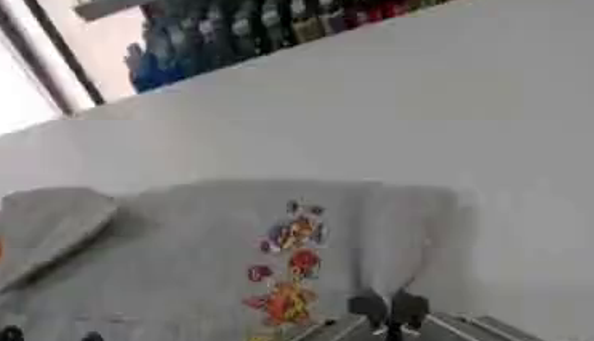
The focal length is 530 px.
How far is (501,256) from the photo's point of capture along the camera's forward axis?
221 millimetres

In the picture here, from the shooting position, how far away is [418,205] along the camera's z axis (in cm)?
26.6

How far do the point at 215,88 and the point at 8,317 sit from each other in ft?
0.77

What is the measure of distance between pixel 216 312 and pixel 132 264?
0.261 ft

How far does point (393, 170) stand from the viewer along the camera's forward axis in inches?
11.66

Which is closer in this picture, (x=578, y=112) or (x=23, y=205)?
(x=578, y=112)

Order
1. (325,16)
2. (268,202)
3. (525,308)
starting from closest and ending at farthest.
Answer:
1. (525,308)
2. (268,202)
3. (325,16)

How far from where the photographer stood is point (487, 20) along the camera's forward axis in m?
0.40

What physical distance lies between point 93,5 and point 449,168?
1.21 m

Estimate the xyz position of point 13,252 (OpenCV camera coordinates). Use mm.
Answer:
(-181, 53, 369)

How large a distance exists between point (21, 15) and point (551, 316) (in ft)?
7.43

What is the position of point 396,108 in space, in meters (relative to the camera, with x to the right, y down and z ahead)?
(0.066, -0.041, 0.344)

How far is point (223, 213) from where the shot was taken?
325 millimetres

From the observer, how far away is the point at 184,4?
4.892 feet

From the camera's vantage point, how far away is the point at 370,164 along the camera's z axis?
0.31 m

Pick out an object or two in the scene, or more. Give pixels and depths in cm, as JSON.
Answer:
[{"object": "shirt", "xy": [164, 290], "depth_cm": 29.2}]

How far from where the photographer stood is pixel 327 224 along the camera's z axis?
0.28 meters

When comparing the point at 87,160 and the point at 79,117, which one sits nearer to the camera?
the point at 87,160
